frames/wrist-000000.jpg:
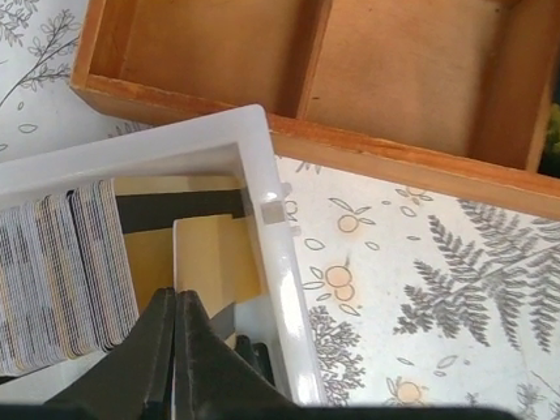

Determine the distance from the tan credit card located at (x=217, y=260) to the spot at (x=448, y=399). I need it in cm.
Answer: About 13.8 cm.
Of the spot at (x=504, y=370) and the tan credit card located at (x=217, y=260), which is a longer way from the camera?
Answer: The spot at (x=504, y=370).
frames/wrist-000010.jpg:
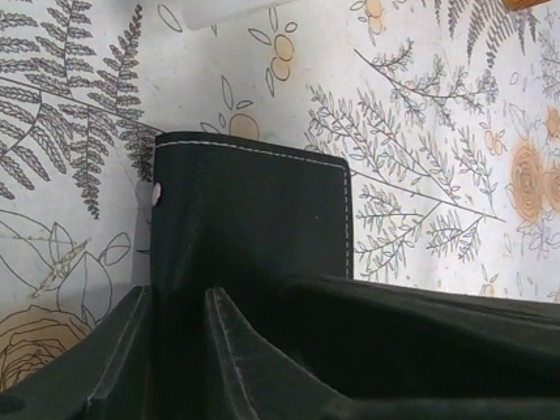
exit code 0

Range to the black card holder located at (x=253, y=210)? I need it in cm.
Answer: About 16.3 cm.
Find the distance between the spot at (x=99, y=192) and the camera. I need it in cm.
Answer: About 14.0 cm.
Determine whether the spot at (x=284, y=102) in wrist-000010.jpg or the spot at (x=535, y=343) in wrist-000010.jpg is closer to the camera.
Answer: The spot at (x=535, y=343) in wrist-000010.jpg.
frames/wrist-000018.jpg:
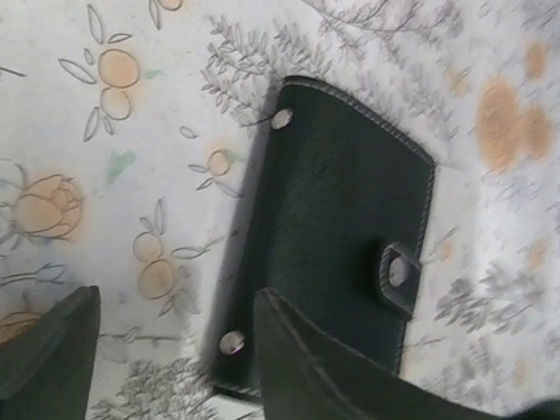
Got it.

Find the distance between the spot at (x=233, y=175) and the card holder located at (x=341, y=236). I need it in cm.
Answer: About 4.2 cm.
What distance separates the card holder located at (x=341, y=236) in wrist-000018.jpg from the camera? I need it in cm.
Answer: About 19.2 cm.
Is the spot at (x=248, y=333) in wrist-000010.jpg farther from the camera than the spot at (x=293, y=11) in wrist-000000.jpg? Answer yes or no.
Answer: No.
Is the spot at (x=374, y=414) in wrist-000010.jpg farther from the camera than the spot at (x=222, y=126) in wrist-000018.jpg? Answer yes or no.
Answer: No.
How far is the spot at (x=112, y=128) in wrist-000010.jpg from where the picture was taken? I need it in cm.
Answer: About 14.4 cm.
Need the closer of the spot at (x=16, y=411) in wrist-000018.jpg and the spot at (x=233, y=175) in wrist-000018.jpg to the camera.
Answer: The spot at (x=16, y=411) in wrist-000018.jpg.
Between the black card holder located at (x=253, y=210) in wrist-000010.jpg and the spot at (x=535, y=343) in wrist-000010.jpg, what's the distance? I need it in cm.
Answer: About 7.9 cm.
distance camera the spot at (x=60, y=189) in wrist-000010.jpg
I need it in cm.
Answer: About 13.2 cm.
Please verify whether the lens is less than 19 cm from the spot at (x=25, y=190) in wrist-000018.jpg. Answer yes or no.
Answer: Yes.
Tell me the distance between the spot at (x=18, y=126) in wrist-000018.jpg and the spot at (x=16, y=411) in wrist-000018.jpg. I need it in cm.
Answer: About 8.3 cm.
